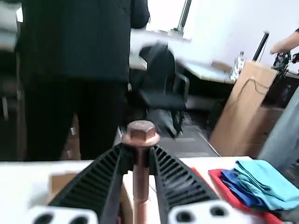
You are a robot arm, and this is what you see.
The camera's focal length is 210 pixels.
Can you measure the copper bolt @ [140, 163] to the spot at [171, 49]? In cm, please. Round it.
204 cm
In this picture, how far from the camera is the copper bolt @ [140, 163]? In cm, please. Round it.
13 cm
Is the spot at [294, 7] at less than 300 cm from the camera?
yes
